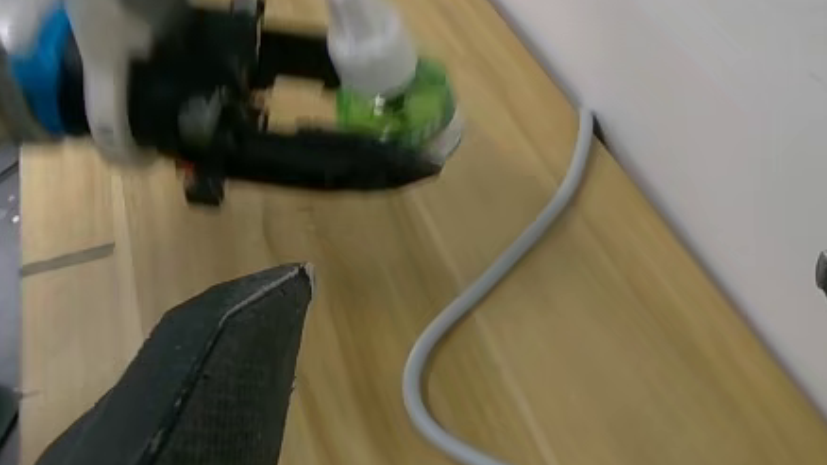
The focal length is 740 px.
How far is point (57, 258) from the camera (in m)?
0.392
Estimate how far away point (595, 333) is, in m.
0.326
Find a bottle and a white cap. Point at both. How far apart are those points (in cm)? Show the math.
Bottle: pixel (395, 93), depth ≈ 31.5 cm
White cap: pixel (374, 55), depth ≈ 30.4 cm
Gap in the image plane ≈ 1.6 cm
Depth gap = 31.5 - 30.4 = 1.1 cm
Total distance = sqrt(gap in the image plane^2 + depth gap^2) = sqrt(1.6^2 + 1.1^2) = 1.9 cm
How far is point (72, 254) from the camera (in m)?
0.393
